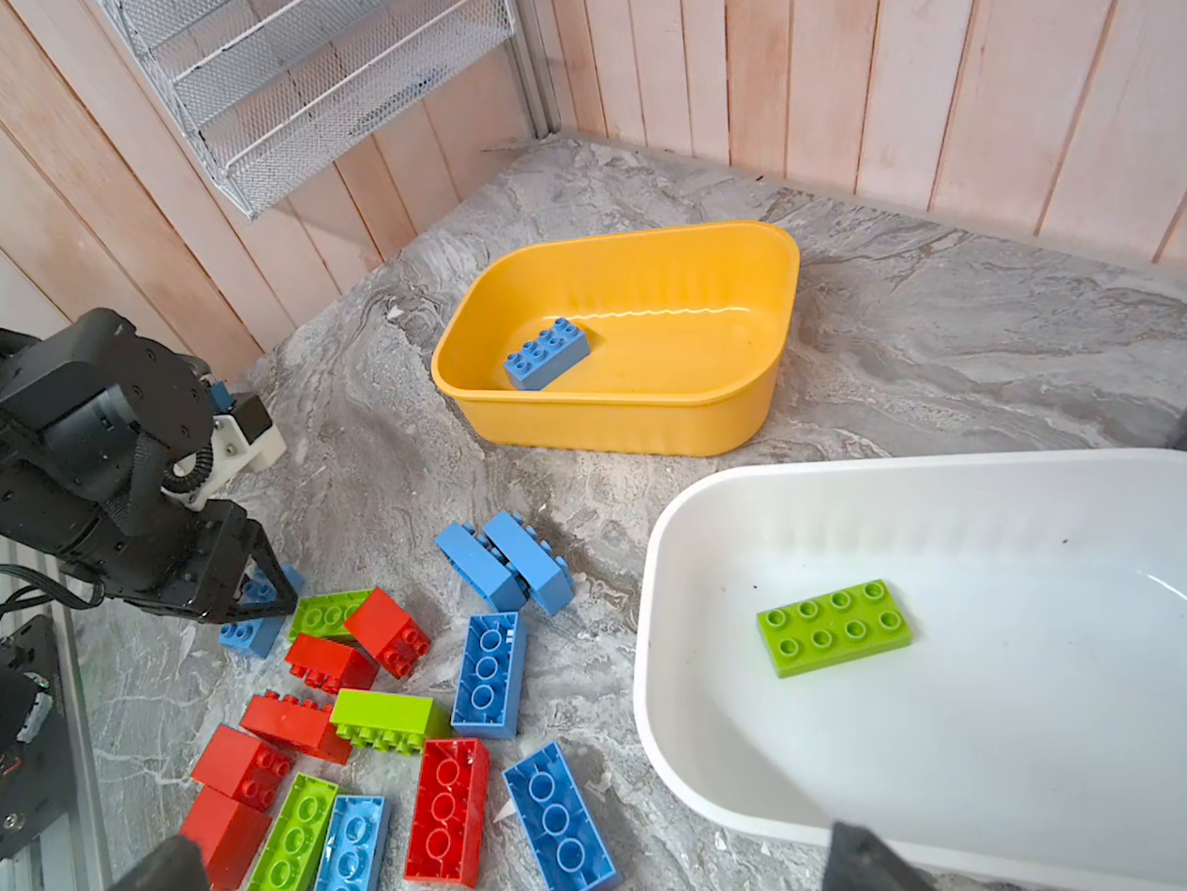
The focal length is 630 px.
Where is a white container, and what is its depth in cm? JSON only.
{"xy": [1158, 714], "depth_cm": 25.9}
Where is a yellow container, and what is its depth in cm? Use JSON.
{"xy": [676, 299], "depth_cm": 49.2}
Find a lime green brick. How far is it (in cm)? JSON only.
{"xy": [282, 878], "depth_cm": 34.2}
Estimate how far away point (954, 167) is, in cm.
47.2
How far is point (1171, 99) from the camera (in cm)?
36.1
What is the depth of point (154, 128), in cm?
61.6
